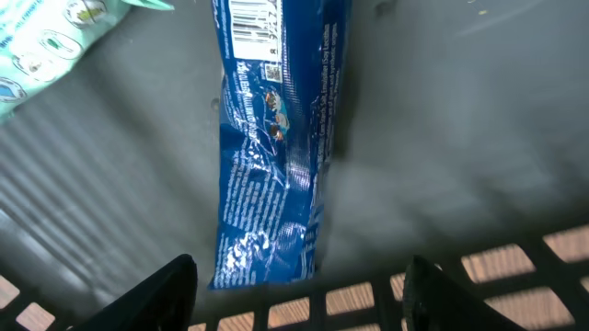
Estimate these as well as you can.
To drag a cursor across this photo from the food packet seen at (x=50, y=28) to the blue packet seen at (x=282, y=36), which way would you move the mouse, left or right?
right
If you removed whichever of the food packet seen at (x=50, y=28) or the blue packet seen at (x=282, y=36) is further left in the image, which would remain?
the blue packet
